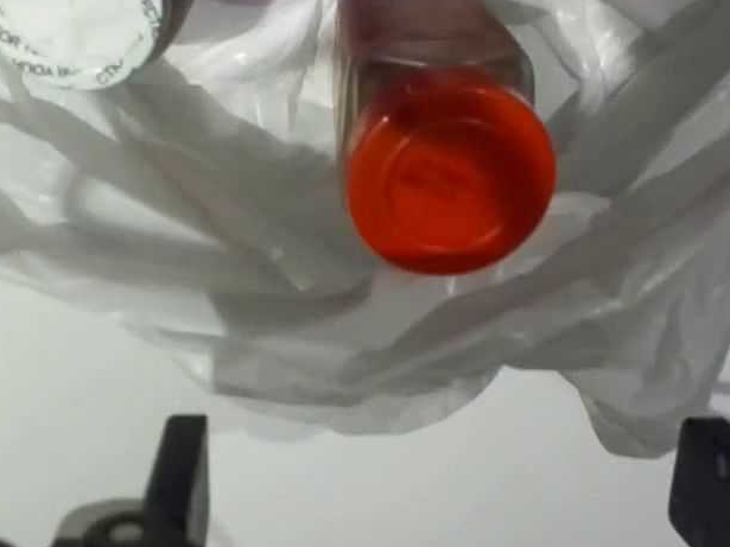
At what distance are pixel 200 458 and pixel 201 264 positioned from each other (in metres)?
0.080

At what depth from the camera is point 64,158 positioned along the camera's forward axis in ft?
0.671

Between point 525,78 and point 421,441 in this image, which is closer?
point 525,78

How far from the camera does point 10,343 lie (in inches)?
12.76

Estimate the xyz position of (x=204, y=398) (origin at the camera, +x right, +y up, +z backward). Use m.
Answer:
(-0.064, -0.050, -0.342)

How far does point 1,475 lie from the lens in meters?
0.356

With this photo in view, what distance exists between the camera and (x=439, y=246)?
19.0cm

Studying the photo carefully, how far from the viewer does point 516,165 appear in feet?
0.599

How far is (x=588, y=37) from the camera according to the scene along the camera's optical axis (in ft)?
0.902

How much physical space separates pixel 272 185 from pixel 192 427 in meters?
0.153

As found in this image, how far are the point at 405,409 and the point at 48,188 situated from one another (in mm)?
104

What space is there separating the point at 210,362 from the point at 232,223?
0.201 ft

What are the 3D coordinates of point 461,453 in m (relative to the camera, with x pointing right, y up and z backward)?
(0.040, -0.076, -0.367)

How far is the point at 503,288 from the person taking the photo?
0.207m

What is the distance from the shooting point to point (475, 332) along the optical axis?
0.656 feet

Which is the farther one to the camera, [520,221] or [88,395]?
[88,395]

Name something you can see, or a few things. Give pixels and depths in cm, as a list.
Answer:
- white-capped bottle (75, 2): 18.3 cm

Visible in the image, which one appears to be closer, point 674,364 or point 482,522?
point 674,364
